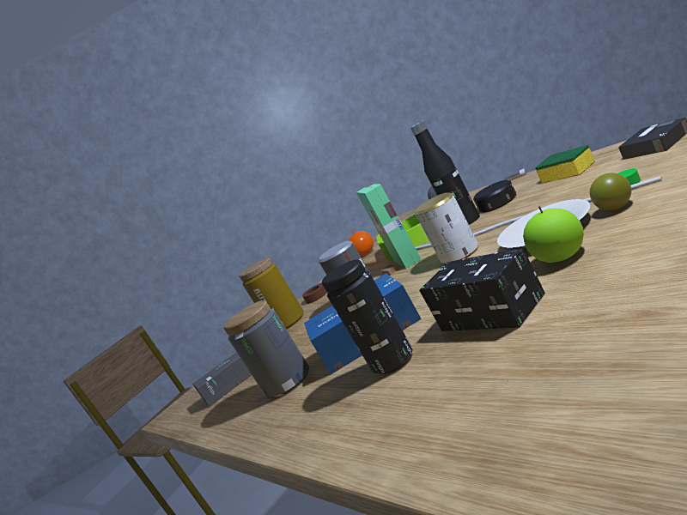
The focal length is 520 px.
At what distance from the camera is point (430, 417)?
1.769 feet

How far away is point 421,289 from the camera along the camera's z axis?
68.7cm

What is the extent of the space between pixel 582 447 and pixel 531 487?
1.99 inches

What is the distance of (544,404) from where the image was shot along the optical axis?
466 mm

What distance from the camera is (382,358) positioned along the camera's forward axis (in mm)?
661

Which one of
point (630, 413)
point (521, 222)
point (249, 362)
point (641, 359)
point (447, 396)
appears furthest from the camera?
point (521, 222)

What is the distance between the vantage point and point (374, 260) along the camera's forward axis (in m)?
1.215

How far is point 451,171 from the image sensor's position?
105.6cm

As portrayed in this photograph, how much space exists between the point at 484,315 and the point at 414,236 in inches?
20.07

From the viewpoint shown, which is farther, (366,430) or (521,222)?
(521,222)

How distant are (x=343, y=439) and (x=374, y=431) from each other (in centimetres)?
4.1

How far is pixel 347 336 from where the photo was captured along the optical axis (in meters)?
0.760

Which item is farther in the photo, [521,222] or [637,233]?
[521,222]

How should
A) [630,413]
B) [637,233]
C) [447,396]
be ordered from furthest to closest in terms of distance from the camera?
[637,233] > [447,396] > [630,413]

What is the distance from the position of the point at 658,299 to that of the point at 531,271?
0.147 m

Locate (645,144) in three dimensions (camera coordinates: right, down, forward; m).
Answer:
(0.519, -0.194, 0.896)

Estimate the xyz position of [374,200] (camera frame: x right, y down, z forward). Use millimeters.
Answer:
(60, -110, 1002)

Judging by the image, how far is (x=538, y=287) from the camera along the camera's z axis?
2.107 feet

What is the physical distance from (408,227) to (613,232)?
57.4 centimetres

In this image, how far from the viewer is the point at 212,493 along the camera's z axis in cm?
250.8

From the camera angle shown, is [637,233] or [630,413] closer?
[630,413]

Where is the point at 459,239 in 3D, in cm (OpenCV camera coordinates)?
(19.9, -3.0, 90.0)

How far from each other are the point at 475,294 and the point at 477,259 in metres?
0.069
